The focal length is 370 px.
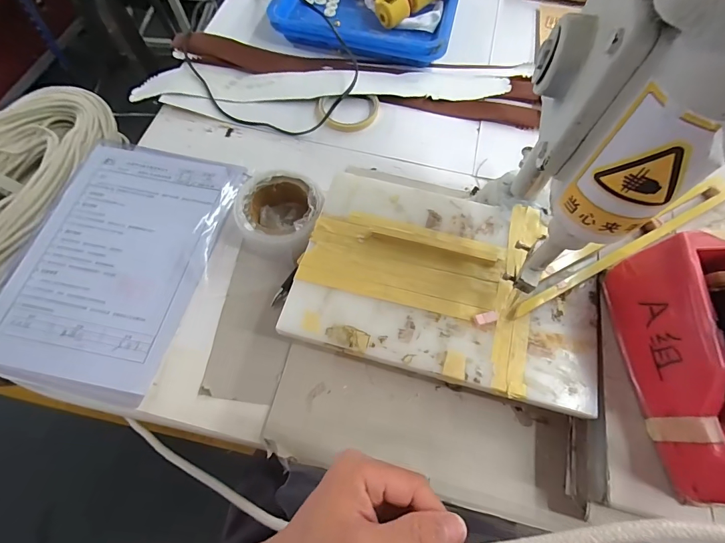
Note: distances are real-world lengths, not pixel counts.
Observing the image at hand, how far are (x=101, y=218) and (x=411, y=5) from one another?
1.790 feet

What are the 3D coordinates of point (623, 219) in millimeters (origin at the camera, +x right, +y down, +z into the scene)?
(153, -31, 219)

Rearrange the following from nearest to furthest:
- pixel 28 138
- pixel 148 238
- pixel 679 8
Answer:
pixel 679 8 → pixel 148 238 → pixel 28 138

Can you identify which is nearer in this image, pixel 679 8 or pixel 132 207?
pixel 679 8

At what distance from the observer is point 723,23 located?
13.3 centimetres

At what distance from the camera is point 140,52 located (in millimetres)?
1243

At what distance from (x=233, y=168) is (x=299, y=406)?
0.320m

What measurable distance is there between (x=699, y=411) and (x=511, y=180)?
0.272m

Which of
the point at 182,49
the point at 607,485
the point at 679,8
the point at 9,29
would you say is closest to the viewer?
the point at 679,8

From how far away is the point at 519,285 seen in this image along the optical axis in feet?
1.094

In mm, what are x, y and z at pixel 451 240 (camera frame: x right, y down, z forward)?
(94, -33, 397)

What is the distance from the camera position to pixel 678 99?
0.520 ft

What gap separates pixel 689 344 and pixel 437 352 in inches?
7.53

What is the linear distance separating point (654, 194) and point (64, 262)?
55.6 centimetres

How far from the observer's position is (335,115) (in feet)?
1.755

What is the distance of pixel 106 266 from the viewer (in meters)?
0.439

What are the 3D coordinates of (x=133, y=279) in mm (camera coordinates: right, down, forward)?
(-267, 10, 436)

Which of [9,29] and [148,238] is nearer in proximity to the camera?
[148,238]

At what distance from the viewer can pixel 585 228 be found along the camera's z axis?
23.5 cm

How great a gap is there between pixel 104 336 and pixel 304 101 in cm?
40.1

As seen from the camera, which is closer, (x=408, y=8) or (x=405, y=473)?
(x=405, y=473)

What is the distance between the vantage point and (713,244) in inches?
11.56

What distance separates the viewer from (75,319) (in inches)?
16.17
